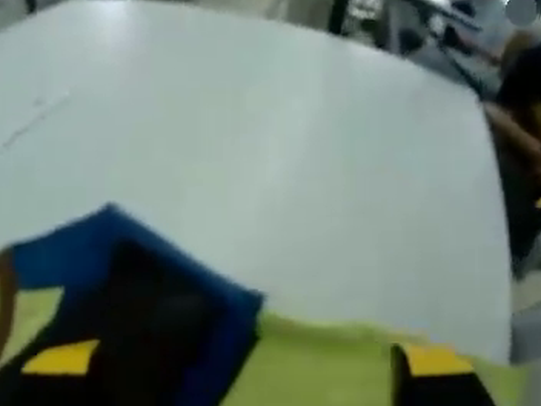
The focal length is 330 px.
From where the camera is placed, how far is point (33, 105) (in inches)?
13.81

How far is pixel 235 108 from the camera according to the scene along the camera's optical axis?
376mm

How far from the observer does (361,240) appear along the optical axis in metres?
0.268

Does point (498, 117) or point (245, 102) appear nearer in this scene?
point (245, 102)

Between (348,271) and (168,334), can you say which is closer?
(168,334)

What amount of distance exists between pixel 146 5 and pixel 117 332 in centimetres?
79.6

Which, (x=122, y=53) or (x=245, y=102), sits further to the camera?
(x=122, y=53)

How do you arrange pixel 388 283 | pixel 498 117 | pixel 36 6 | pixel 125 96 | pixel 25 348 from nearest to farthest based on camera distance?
pixel 25 348
pixel 388 283
pixel 125 96
pixel 498 117
pixel 36 6

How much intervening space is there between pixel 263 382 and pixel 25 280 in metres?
0.190

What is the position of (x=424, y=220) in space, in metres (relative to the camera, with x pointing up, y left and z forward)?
(-0.016, -0.150, 0.293)

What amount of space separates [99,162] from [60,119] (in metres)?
0.116

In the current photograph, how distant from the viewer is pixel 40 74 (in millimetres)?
412

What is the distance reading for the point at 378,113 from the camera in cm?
41.1

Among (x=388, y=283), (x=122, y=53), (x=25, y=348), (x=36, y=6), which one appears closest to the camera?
(x=25, y=348)

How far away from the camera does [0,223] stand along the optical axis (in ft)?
0.740

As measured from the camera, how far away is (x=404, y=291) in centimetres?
23.9

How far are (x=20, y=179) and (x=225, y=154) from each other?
21.8 cm

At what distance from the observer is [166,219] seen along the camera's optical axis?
0.846ft

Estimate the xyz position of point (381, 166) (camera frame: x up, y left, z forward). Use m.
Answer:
(0.039, -0.120, 0.336)

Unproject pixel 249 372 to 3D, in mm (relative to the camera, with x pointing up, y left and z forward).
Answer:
(-106, 12, 184)

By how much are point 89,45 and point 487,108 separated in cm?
98.6

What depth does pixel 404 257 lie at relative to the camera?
26.1 cm

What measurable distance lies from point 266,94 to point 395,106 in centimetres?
18.7
